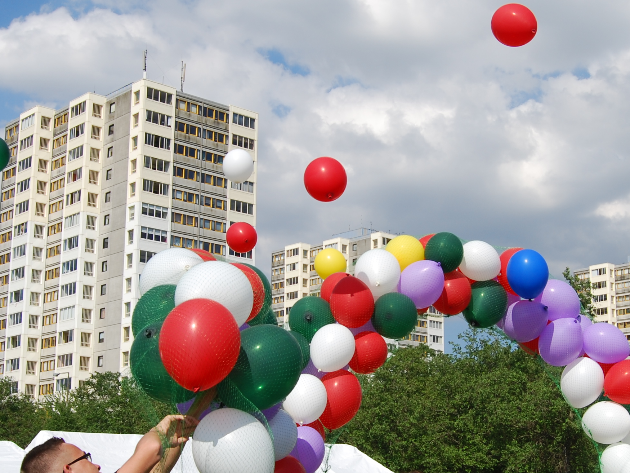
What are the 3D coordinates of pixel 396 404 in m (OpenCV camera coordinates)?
(3.27, 6.78, 35.83)

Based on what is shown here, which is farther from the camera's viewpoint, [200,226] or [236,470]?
[200,226]

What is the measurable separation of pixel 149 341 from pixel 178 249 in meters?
1.06

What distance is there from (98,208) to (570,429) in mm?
46701

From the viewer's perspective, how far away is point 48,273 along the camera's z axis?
242 ft

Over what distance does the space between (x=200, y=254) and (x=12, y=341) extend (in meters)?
73.3

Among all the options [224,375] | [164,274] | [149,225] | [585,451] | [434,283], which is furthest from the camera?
[149,225]

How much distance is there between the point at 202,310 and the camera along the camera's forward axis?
4.52 metres

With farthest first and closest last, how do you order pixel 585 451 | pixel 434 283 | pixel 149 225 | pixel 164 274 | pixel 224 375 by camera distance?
pixel 149 225, pixel 585 451, pixel 434 283, pixel 164 274, pixel 224 375

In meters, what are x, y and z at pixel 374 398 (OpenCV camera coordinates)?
(2.52, 6.82, 37.34)

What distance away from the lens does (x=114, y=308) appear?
6950 centimetres

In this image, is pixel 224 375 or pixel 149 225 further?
pixel 149 225

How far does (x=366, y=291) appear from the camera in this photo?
7.33 metres

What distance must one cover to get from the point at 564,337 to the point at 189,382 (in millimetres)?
4437

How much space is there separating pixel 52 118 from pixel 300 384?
75.0 meters

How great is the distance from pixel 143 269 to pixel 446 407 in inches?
1167

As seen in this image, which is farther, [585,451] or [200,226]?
[200,226]

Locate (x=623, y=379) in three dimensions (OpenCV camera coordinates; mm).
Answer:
(2707, 1255, 7697)

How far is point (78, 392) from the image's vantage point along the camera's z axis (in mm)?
49987

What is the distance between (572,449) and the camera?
3509cm

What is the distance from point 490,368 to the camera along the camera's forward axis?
3645 centimetres

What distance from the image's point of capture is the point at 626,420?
763 cm

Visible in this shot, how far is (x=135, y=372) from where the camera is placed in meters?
4.95
